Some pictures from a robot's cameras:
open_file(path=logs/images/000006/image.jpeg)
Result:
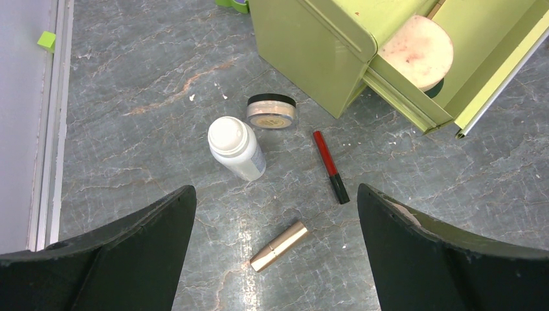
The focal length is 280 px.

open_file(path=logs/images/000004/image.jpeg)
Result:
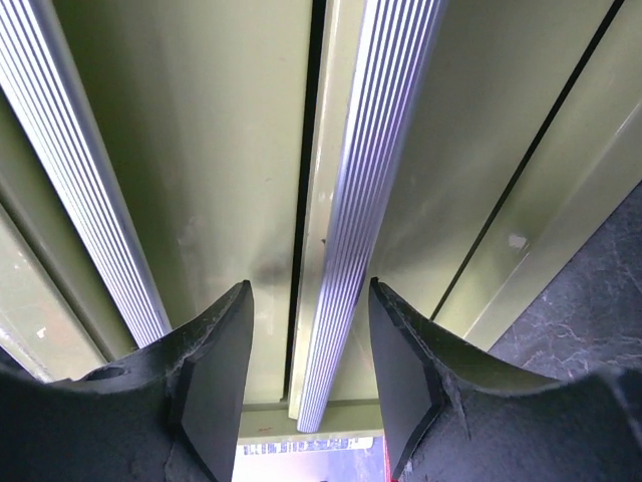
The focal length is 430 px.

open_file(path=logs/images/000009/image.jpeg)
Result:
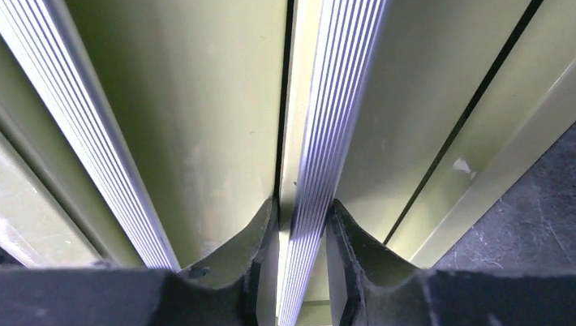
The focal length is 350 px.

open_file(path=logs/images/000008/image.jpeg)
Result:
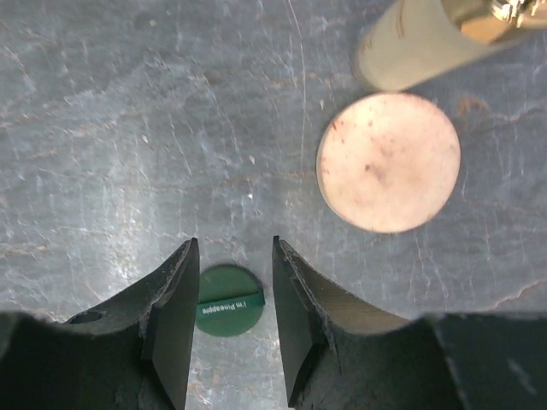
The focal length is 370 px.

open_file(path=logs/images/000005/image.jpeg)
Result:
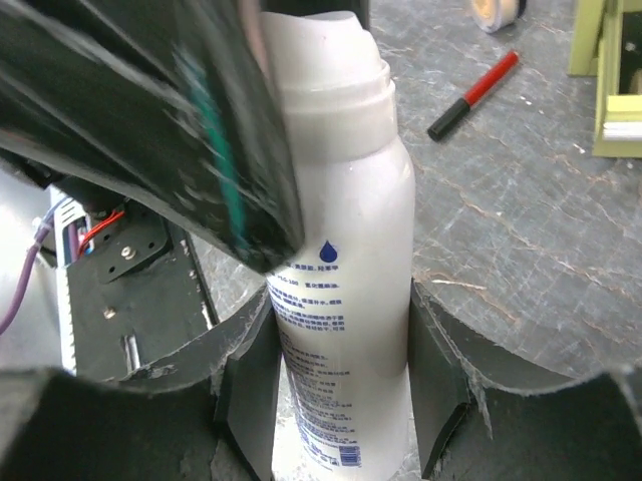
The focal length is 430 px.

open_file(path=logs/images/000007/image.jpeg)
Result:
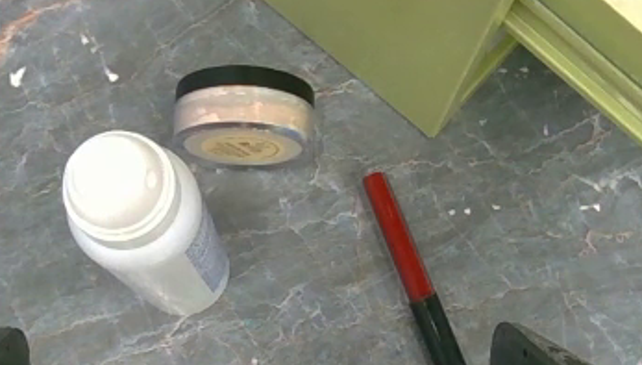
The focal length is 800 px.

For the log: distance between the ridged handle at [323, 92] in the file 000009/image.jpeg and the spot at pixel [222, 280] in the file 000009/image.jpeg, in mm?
It comes to 50 millimeters.
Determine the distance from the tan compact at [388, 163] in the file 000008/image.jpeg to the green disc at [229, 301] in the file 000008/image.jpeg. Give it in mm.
136 millimeters or so.
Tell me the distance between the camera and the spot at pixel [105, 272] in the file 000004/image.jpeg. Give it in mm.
Somewhere near 117 millimeters.
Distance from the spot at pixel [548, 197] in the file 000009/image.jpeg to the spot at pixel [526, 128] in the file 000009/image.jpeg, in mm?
Approximately 24 millimeters.
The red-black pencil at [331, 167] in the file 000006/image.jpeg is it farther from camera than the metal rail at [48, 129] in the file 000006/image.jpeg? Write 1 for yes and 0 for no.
0
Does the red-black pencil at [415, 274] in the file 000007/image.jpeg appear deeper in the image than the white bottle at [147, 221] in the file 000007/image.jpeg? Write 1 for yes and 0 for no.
1
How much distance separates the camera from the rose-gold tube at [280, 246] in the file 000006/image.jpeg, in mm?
About 337 millimeters.
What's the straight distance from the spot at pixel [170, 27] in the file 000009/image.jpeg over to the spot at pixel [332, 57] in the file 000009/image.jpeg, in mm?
It comes to 40 millimeters.
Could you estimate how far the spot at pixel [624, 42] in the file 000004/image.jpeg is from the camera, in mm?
Roughly 90 millimeters from the viewpoint.
